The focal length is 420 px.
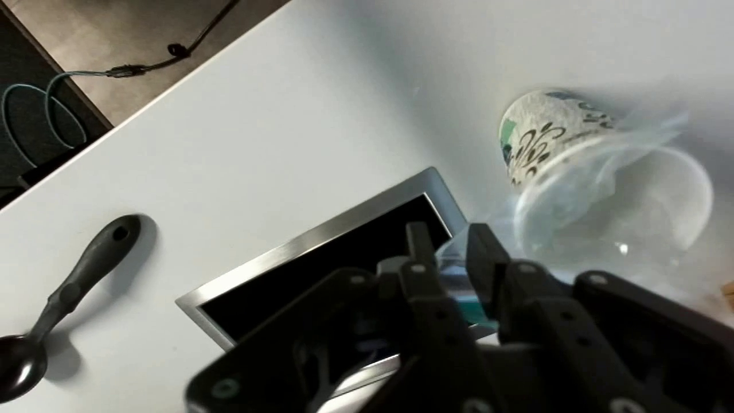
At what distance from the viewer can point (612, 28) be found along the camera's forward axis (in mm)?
276

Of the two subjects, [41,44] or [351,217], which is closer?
[351,217]

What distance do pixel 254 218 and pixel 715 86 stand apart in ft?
1.178

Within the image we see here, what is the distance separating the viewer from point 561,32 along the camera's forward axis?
27.9 cm

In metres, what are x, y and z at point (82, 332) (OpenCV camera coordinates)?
(-0.310, 0.135, 0.453)

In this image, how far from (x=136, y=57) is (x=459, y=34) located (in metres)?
1.047

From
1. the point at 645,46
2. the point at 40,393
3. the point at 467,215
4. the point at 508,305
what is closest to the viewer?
the point at 508,305

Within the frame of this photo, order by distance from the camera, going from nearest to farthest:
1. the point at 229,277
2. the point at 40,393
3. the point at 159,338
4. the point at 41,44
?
the point at 229,277 < the point at 159,338 < the point at 40,393 < the point at 41,44

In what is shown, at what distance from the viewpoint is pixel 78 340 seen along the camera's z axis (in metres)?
0.459

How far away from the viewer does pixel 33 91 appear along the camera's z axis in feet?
3.584

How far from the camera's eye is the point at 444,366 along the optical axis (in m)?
0.079

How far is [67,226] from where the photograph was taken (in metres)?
0.380

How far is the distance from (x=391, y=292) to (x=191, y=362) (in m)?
0.424

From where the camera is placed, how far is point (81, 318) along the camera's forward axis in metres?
0.442

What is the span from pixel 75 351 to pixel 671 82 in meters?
0.617

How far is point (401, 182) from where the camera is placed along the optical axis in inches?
13.32

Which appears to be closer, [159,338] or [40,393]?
[159,338]

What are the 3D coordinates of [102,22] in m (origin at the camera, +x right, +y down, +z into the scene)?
(-0.657, -0.454, 1.030)

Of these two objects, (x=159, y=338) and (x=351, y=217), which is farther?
(x=159, y=338)

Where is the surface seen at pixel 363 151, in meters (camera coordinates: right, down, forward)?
(-0.005, -0.044, 0.329)

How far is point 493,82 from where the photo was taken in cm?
29.7

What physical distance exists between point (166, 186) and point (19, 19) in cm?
107.7

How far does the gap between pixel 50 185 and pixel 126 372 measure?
0.790 ft
